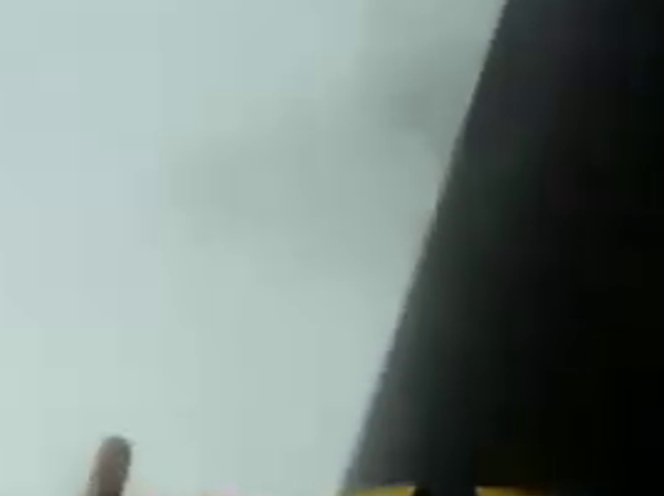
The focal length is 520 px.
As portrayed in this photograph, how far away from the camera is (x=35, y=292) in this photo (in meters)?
0.595

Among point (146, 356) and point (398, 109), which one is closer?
point (398, 109)

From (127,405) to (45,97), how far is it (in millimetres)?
413

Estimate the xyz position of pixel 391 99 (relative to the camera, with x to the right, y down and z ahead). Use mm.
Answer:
(48, -128, 435)

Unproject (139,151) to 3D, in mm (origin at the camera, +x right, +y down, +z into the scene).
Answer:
(-195, -94, 489)

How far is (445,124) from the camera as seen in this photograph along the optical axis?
43.6 cm

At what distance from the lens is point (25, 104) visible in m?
0.481

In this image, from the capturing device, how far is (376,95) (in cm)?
43.4

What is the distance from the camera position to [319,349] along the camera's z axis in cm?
56.7

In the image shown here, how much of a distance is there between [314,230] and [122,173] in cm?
21.0

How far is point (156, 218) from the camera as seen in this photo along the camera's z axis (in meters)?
0.520

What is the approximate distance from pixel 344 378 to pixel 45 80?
465 millimetres

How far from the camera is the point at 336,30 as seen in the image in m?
0.414

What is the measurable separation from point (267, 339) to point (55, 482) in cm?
62.4

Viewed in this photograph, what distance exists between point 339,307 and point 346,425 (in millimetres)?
177

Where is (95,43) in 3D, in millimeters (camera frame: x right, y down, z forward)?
(-239, -194, 443)

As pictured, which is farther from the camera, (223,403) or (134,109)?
(223,403)

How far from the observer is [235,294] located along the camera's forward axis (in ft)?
1.800

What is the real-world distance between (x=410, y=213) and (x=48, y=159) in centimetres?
39.5

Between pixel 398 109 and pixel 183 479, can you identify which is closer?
pixel 398 109

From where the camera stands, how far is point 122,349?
613 millimetres
